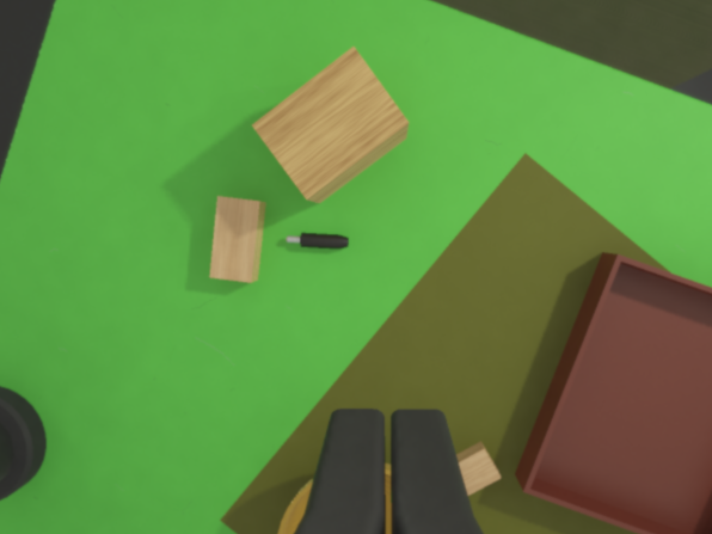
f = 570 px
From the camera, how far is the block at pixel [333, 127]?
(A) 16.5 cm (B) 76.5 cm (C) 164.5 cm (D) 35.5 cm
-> D
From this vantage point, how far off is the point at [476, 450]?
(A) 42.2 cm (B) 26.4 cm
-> A
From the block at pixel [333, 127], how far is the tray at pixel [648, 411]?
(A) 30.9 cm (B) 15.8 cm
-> A
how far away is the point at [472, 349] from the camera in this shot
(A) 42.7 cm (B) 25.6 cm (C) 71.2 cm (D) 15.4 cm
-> A
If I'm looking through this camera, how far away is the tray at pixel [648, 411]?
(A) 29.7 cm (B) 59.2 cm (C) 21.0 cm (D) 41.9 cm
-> D
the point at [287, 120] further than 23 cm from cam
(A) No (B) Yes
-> B
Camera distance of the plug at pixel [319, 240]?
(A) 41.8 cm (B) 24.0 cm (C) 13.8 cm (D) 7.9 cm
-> A
